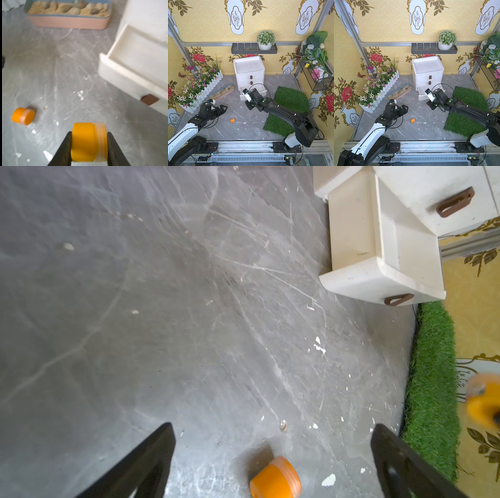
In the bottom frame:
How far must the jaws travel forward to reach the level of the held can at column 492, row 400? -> ~68 millimeters
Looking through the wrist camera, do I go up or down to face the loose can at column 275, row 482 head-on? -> down
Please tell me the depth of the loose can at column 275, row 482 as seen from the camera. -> ~169 millimeters
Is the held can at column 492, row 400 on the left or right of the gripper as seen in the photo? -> right
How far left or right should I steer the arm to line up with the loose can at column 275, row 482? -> 4 millimeters right
